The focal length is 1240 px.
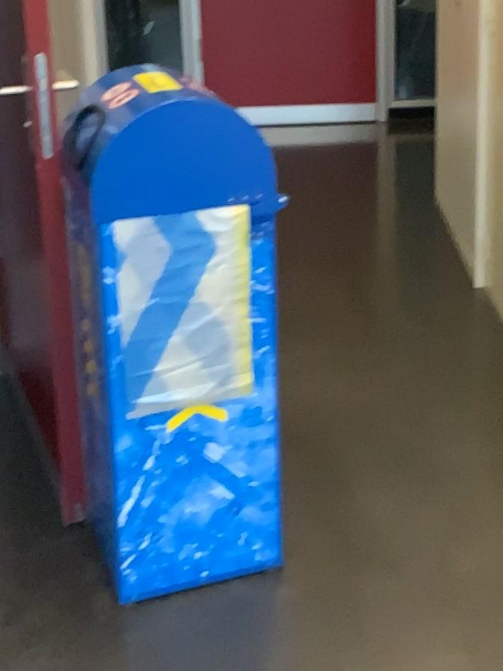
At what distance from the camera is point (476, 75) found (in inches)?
162

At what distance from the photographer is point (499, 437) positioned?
3.35m

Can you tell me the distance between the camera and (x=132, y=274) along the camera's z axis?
2.50m

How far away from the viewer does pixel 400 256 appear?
15.3 ft

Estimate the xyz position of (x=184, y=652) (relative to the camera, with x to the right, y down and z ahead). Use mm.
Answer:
(-128, 623, 2603)

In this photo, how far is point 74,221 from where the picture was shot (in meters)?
2.67

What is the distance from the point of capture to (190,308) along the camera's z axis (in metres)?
2.56

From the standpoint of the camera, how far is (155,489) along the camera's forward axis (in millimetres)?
2720

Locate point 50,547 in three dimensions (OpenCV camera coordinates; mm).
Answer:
(-451, 474, 2964)

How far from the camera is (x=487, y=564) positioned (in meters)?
2.82

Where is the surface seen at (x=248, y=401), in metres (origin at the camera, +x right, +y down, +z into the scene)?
(0.00, 0.14, 2.69)

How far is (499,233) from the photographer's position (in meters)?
3.81
